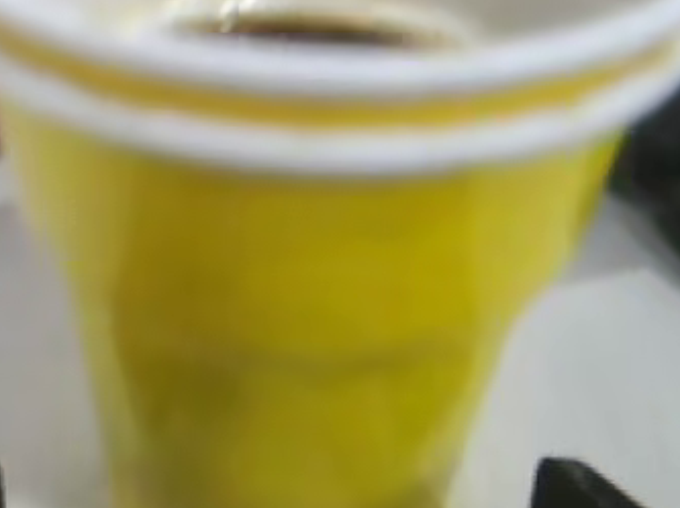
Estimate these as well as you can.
please estimate depth for pixel [325, 327]
a. 4 centimetres b. 2 centimetres c. 18 centimetres d. 8 centimetres
Answer: d
please estimate depth for pixel [203, 229]
a. 3 centimetres b. 5 centimetres c. 8 centimetres d. 12 centimetres
Answer: c
please estimate depth for pixel [652, 470]
a. 24 centimetres b. 14 centimetres
Answer: b
please estimate depth for pixel [593, 335]
a. 9 centimetres b. 16 centimetres
Answer: b
please estimate depth for pixel [209, 427]
a. 18 centimetres b. 10 centimetres c. 32 centimetres d. 59 centimetres
Answer: b
